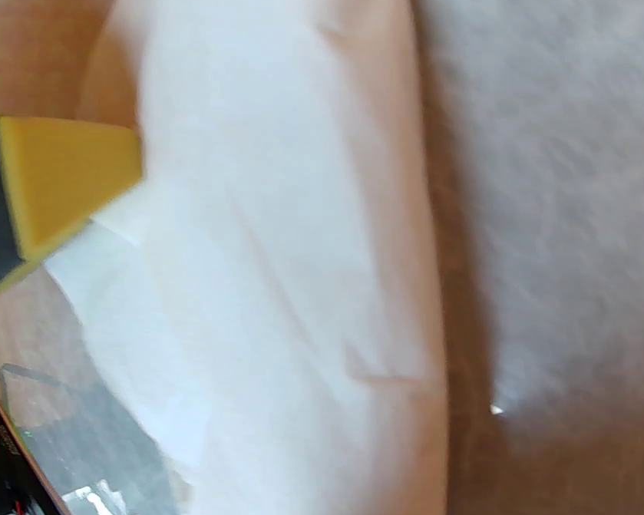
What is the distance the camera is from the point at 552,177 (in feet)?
0.21

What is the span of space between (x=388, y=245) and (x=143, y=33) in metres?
0.10

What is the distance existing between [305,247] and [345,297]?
0.46 inches

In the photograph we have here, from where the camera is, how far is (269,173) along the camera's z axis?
0.09 m

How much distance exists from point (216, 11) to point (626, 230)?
8.3 centimetres

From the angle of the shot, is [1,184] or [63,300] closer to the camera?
[1,184]

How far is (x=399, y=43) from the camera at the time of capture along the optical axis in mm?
75

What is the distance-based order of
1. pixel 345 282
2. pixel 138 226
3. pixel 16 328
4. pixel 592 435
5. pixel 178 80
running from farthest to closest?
1. pixel 16 328
2. pixel 138 226
3. pixel 178 80
4. pixel 345 282
5. pixel 592 435

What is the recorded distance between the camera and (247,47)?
0.09 m

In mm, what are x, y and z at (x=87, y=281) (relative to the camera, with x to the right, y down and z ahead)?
(-78, 7, 160)

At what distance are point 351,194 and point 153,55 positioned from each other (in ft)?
0.23

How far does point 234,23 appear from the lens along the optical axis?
9.0cm

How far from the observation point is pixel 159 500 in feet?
0.51

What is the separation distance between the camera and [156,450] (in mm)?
149

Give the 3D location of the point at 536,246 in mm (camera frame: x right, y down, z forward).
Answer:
(30, -2, 67)

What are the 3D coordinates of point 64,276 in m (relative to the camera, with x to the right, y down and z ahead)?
(-0.095, 0.005, 0.175)

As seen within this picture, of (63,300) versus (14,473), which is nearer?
(63,300)

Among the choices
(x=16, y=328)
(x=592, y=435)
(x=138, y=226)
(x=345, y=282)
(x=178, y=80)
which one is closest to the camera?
(x=592, y=435)

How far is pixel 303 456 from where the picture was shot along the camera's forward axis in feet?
0.30

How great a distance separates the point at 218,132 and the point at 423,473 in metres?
0.07

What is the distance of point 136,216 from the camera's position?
128mm

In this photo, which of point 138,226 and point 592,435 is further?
point 138,226

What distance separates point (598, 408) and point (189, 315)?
86mm
